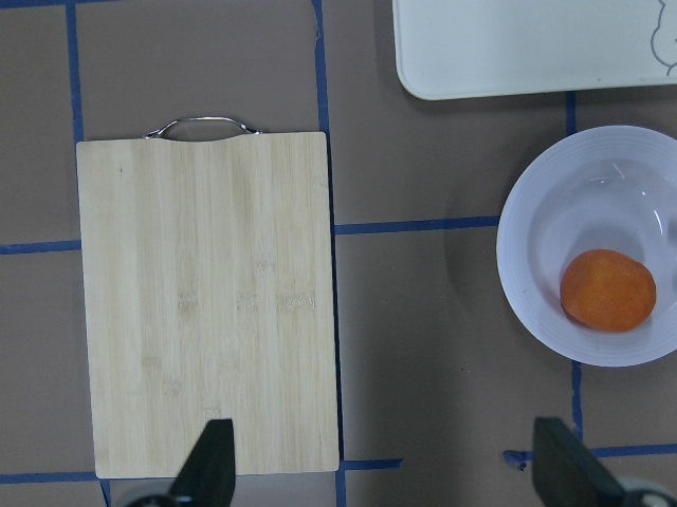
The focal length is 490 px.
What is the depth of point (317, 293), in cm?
47.9
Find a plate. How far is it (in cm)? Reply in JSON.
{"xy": [600, 190], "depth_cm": 47.2}
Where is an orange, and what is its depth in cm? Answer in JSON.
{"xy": [607, 289], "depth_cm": 42.4}
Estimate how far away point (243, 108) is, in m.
0.479
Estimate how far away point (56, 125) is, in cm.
48.0
